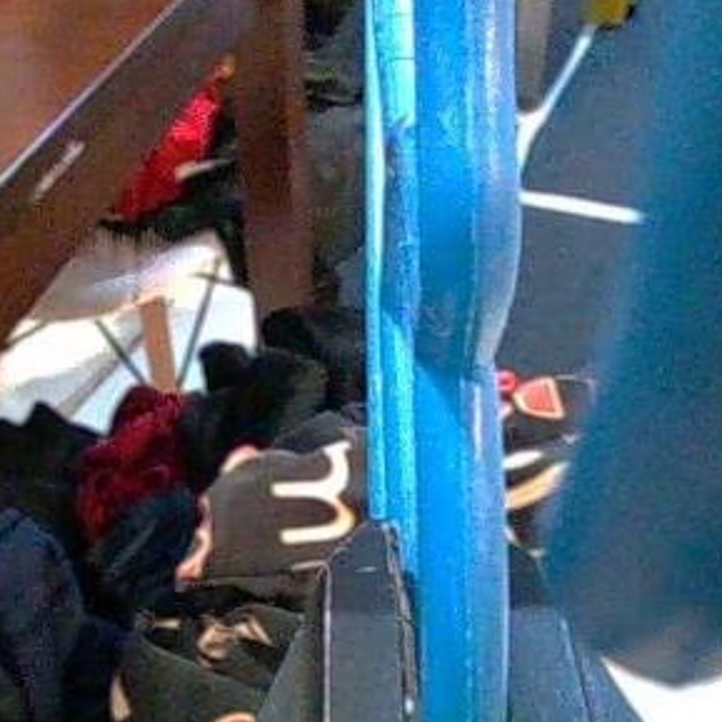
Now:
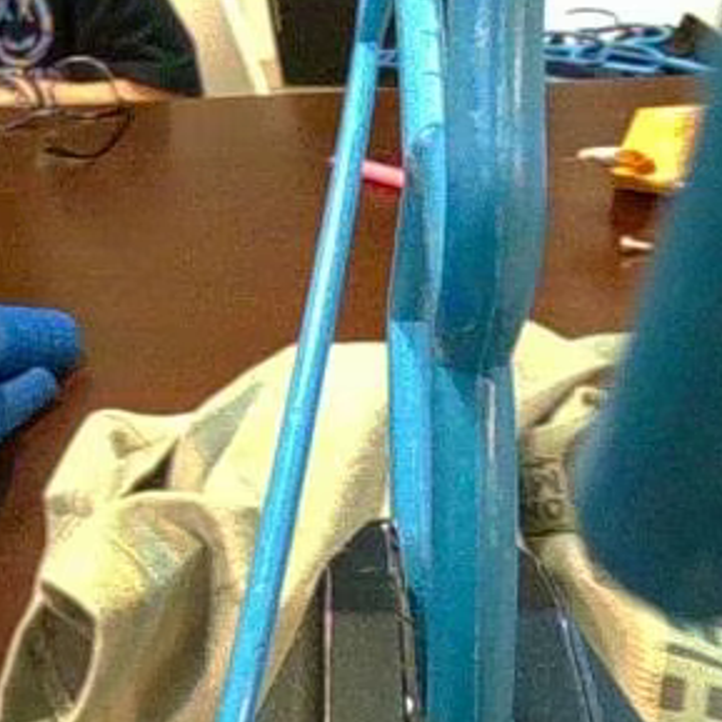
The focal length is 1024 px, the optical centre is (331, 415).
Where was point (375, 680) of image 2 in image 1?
on the gripper
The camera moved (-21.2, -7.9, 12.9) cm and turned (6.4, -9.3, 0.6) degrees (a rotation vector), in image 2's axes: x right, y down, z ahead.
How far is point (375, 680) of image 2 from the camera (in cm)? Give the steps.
In image 1: it moves with the camera, so can't triangulate
Estimated depth ≈ 7.8 cm
